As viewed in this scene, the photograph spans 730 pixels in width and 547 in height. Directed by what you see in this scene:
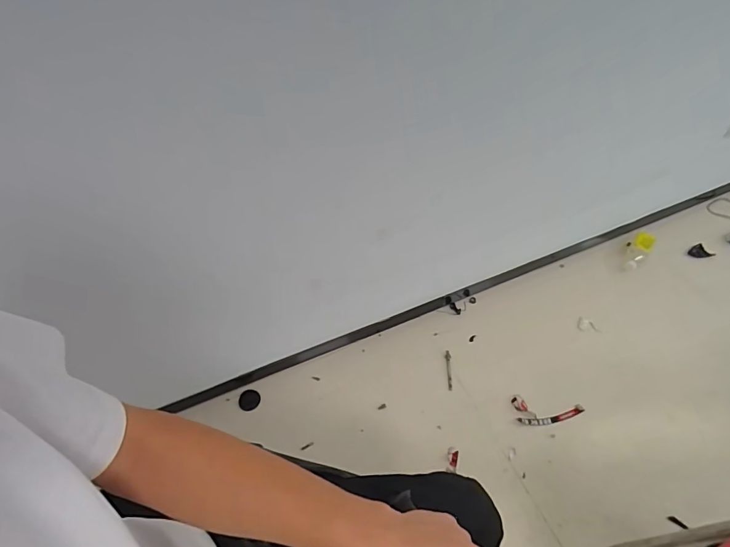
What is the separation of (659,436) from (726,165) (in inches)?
37.94

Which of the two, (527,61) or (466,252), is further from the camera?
(466,252)

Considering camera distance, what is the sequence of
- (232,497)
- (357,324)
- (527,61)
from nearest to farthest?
1. (232,497)
2. (527,61)
3. (357,324)

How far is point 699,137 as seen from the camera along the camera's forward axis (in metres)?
1.124

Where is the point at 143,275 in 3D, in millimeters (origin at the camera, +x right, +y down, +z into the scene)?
(-476, 3, 903)

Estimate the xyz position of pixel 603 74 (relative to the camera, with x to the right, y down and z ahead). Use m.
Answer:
(0.442, -0.370, 0.778)

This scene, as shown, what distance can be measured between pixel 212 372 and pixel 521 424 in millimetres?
765

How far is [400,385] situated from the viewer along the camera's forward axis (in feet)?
3.585

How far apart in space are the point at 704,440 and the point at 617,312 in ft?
1.215

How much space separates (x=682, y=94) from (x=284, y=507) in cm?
114.5

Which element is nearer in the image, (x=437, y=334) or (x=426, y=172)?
(x=426, y=172)

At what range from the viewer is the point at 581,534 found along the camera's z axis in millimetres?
867

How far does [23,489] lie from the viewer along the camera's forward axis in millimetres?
243

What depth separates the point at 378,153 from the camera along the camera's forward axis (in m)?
0.645

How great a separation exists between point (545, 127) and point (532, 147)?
0.152ft

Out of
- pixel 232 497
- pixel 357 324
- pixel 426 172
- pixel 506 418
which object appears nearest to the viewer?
pixel 232 497

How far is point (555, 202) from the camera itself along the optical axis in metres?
1.095

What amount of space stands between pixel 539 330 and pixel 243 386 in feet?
2.681

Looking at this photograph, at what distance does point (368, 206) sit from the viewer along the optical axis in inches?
32.06

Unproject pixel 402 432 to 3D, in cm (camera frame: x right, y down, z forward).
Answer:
(9.2, 39.1, 103.1)

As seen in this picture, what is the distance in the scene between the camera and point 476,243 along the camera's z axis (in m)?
1.021

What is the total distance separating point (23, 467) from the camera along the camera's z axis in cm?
24.3
